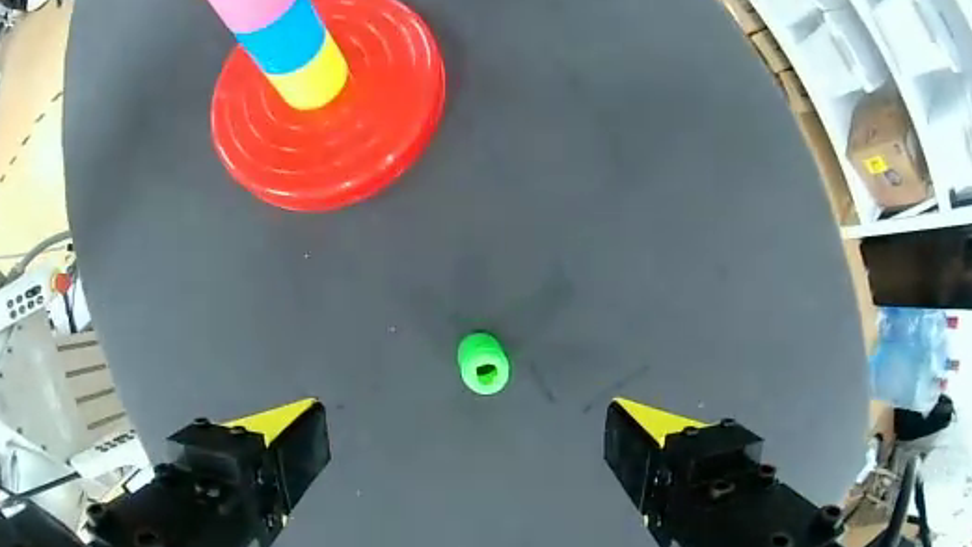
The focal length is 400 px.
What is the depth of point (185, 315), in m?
0.233
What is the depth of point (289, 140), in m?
0.219
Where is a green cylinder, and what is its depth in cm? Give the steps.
Pixel: (483, 365)
Edges: (459, 371), (506, 355)
Size in pixels = √((506 − 459)² + (371 − 355)²) = 50 px
True size ≈ 2.5 cm
Depth = focal length × true size ÷ size in pixels = 400 × 2.5 ÷ 50 = 20.0 cm
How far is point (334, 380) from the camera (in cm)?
24.0
